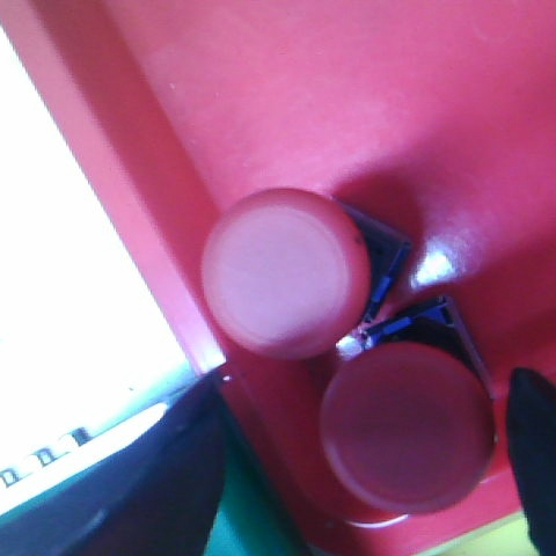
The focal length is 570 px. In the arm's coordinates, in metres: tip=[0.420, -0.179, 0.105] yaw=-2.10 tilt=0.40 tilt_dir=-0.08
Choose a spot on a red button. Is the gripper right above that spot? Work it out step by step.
Red button: at (405, 416)
Spot straight below the gripper: (377, 413)
Gap right in the picture ~ 0.006 m
Gap up in the picture ~ -0.001 m
Picture right, in the arm's axes = (cos(yaw), sin(yaw)) = (cos(-2.10), sin(-2.10)) = (-0.505, -0.863)
Picture up, in the arm's axes = (-sin(yaw), cos(yaw)) = (0.863, -0.505)
Move = gap right * picture right + gap up * picture up = 0.006 * (-0.505, -0.863) + (-0.001) * (0.863, -0.505) = (-0.004, -0.005) m
Target = tip + move = (0.420, -0.179) + (-0.004, -0.005) = (0.416, -0.184) m
Length of the move = sqrt((-0.004)**2 + (-0.005)**2) = 0.006 m
Lined up (within 0.02 m)? 0.006 < 0.02, so yes
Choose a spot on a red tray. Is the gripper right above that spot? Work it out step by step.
Red tray: at (544, 141)
Spot straight below the gripper: (377, 413)
Gap right in the picture ~ 0.044 m
Gap up in the picture ~ 0.069 m
Picture right, in the arm's axes = (cos(yaw), sin(yaw)) = (cos(-2.10), sin(-2.10)) = (-0.505, -0.863)
Picture up, in the arm's axes = (-sin(yaw), cos(yaw)) = (0.863, -0.505)
Move = gap right * picture right + gap up * picture up = 0.044 * (-0.505, -0.863) + 0.069 * (0.863, -0.505) = (0.037, -0.073) m
Target = tip + move = (0.420, -0.179) + (0.037, -0.073) = (0.457, -0.252) m
Length of the move = sqrt(0.037**2 + (-0.073)**2) = 0.082 m
Lined up (within 0.02 m)? 0.082 >= 0.02, so no
